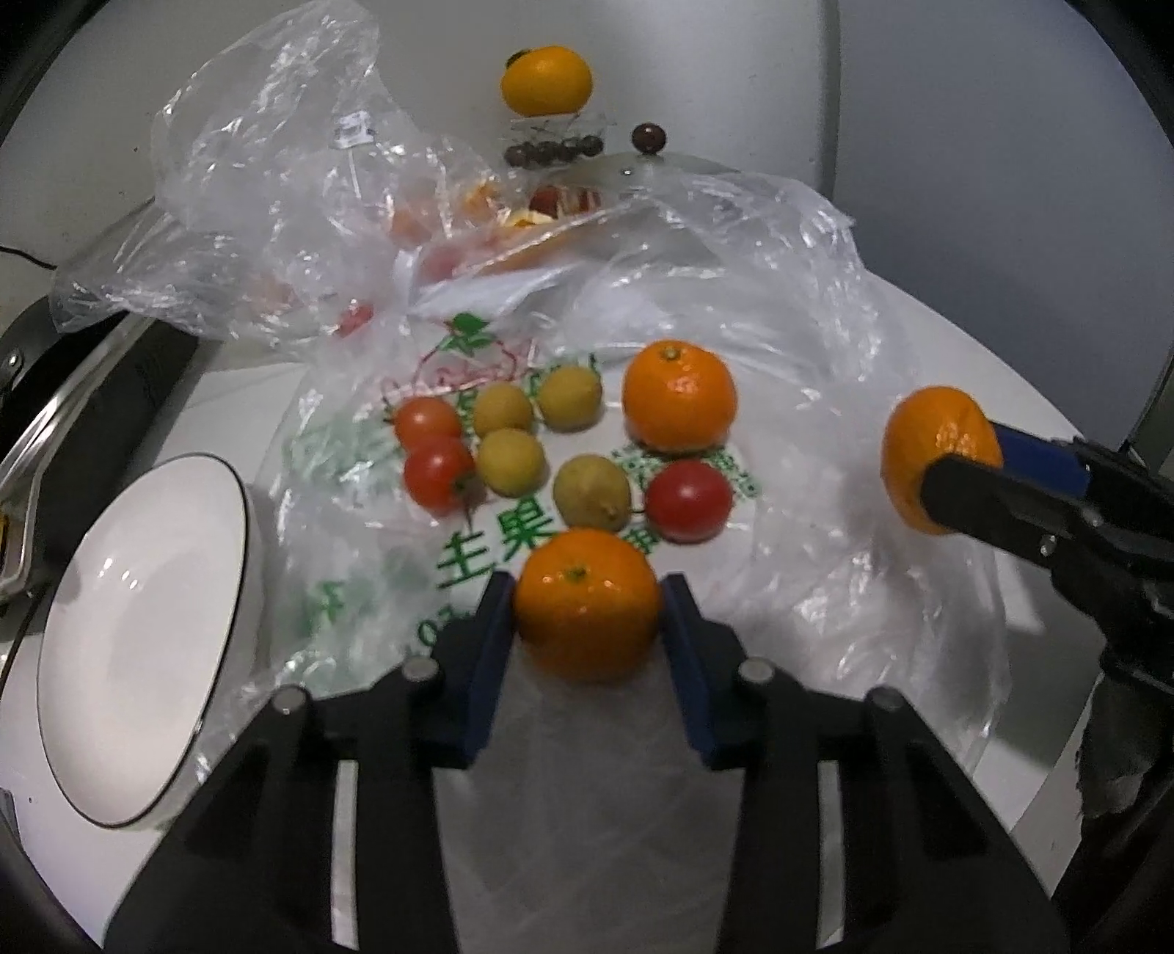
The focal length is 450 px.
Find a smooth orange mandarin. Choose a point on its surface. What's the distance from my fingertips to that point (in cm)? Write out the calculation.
Where the fingertips would meet: at (582, 591), depth ≈ 13.1 cm
Smooth orange mandarin: at (588, 594), depth ≈ 10.3 cm
Ahead = object depth − fingertip depth = 10.3 − 13.1 = -2.8 cm
Right of the fingertips ≈ 0.1 cm
Down from the fingertips ≈ -0.7 cm
Distance = √(ahead² + right² + down²) = √((-2.8)² + 0.1² + (-0.7)²) = 2.9 cm
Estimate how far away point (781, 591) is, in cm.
13.3
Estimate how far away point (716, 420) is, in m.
0.160
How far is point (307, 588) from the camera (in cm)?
13.8
